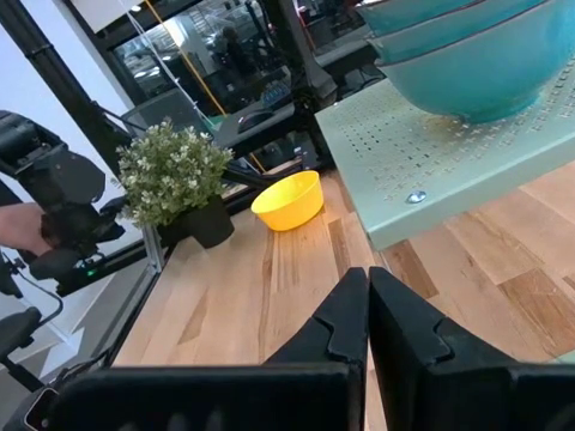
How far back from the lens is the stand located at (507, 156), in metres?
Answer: ~0.171 metres
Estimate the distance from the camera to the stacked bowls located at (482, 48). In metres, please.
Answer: ~0.163 metres
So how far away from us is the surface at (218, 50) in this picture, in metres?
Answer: ~3.467 metres
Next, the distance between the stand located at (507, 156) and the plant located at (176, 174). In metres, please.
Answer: ~0.516 metres
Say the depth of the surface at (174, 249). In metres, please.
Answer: ~0.809 metres
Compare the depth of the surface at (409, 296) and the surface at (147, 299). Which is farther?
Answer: the surface at (147, 299)
